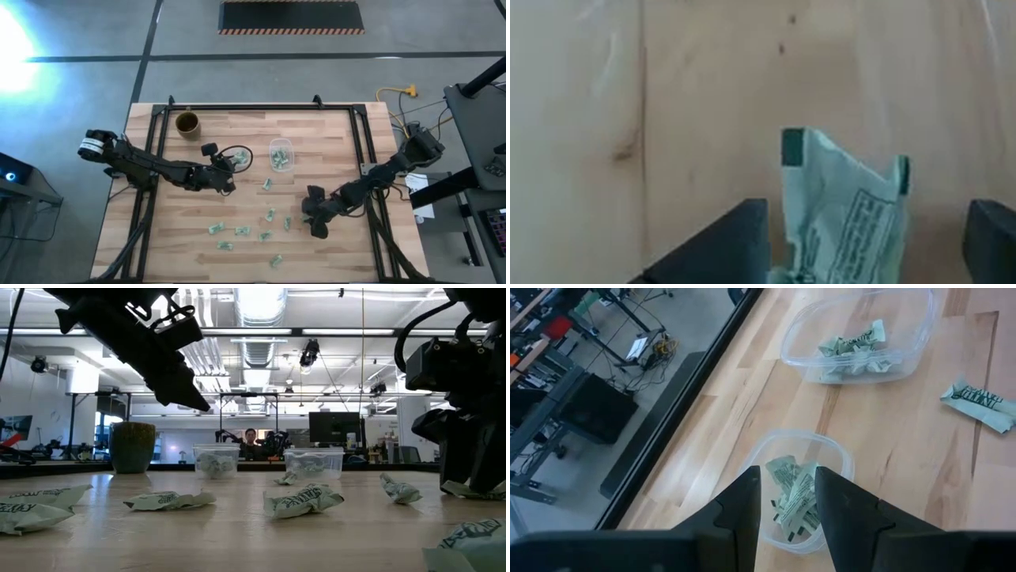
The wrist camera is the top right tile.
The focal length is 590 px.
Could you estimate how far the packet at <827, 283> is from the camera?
About 9.4 centimetres
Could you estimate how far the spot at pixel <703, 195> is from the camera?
About 12.0 centimetres
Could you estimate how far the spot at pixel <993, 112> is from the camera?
About 10.8 centimetres
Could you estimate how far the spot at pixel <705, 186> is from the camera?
About 12.0 centimetres
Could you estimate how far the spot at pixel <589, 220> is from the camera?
About 12.5 centimetres
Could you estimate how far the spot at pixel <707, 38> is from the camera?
About 12.4 centimetres
